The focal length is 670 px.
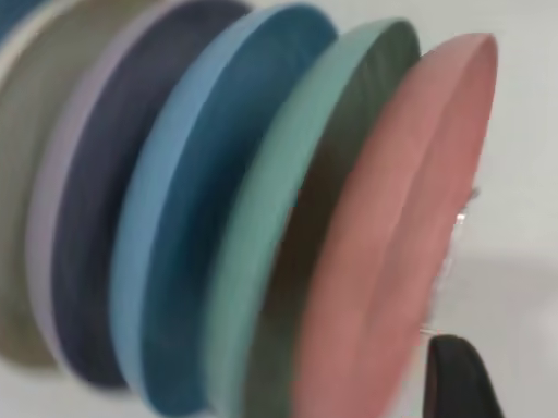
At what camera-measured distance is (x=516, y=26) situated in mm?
393

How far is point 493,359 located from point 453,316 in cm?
3.3

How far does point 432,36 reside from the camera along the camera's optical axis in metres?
0.41

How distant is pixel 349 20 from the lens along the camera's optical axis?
42.4cm

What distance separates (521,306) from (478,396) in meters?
0.30

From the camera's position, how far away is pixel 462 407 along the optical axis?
9.8 centimetres

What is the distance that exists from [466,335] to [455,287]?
0.03 metres

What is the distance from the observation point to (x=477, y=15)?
1.316 ft

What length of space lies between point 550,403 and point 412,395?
0.257 feet

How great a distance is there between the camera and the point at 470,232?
0.39m

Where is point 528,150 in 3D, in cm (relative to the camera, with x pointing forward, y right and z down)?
(38.8, 14.5, -3.4)

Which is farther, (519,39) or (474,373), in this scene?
(519,39)

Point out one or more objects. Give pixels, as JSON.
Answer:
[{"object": "pink plate", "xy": [390, 257]}, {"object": "green plate", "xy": [308, 224]}]

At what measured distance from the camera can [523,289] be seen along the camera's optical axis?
382 millimetres

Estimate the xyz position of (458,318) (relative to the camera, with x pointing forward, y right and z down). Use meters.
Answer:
(0.392, 0.106, 0.065)

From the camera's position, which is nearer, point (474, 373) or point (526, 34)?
point (474, 373)

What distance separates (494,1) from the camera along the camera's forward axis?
0.40 metres
